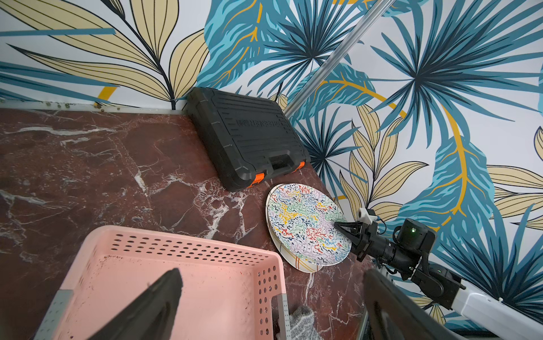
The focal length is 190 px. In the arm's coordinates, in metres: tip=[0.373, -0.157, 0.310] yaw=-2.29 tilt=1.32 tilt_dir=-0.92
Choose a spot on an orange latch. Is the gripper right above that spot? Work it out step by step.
Orange latch: pixel (259, 177)
Going straight down, the gripper lands at: (139, 337)
Error right in the image: about 0.135 m
Error up in the image: about 0.299 m
Image right, in the arm's axes = (cos(yaw), sin(yaw)) = (cos(-2.29), sin(-2.29)) = (-0.659, -0.752)
Image up, in the arm's axes = (-sin(yaw), cos(yaw)) = (0.752, -0.659)
Move = error right * image right + error up * image up = 0.135 * (-0.659, -0.752) + 0.299 * (0.752, -0.659) = (0.136, -0.299) m
Target = tip + move = (0.373, -0.157) + (0.136, -0.299) = (0.509, -0.456) m
Distance to move = sqrt(0.136^2 + (-0.299)^2) = 0.328 m
Lined up (within 0.02 m)? 0.328 >= 0.02, so no
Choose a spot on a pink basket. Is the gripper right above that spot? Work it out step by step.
Pink basket: pixel (232, 276)
Going straight down, the gripper lands at: (139, 337)
Error right in the image: about 0.127 m
Error up in the image: about 0.093 m
Image right, in the arm's axes = (cos(yaw), sin(yaw)) = (cos(-2.29), sin(-2.29)) = (-0.659, -0.752)
Image up, in the arm's axes = (-sin(yaw), cos(yaw)) = (0.752, -0.659)
Move = error right * image right + error up * image up = 0.127 * (-0.659, -0.752) + 0.093 * (0.752, -0.659) = (-0.014, -0.157) m
Target = tip + move = (0.373, -0.157) + (-0.014, -0.157) = (0.359, -0.314) m
Distance to move = sqrt((-0.014)^2 + (-0.157)^2) = 0.158 m
Lined up (within 0.02 m)? 0.158 >= 0.02, so no
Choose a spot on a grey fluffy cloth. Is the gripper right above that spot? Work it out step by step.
Grey fluffy cloth: pixel (302, 318)
Going straight down, the gripper lands at: (139, 337)
Error right in the image: about 0.281 m
Error up in the image: about 0.041 m
Image right, in the arm's axes = (cos(yaw), sin(yaw)) = (cos(-2.29), sin(-2.29)) = (-0.659, -0.752)
Image up, in the arm's axes = (-sin(yaw), cos(yaw)) = (0.752, -0.659)
Move = error right * image right + error up * image up = 0.281 * (-0.659, -0.752) + 0.041 * (0.752, -0.659) = (-0.154, -0.238) m
Target = tip + move = (0.373, -0.157) + (-0.154, -0.238) = (0.219, -0.395) m
Distance to move = sqrt((-0.154)^2 + (-0.238)^2) = 0.283 m
Lined up (within 0.02 m)? 0.283 >= 0.02, so no
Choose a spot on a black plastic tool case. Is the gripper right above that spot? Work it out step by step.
Black plastic tool case: pixel (249, 138)
Going straight down, the gripper lands at: (139, 337)
Error right in the image: about 0.086 m
Error up in the image: about 0.393 m
Image right, in the arm's axes = (cos(yaw), sin(yaw)) = (cos(-2.29), sin(-2.29)) = (-0.659, -0.752)
Image up, in the arm's axes = (-sin(yaw), cos(yaw)) = (0.752, -0.659)
Move = error right * image right + error up * image up = 0.086 * (-0.659, -0.752) + 0.393 * (0.752, -0.659) = (0.239, -0.324) m
Target = tip + move = (0.373, -0.157) + (0.239, -0.324) = (0.612, -0.481) m
Distance to move = sqrt(0.239^2 + (-0.324)^2) = 0.403 m
Lined up (within 0.02 m)? 0.403 >= 0.02, so no
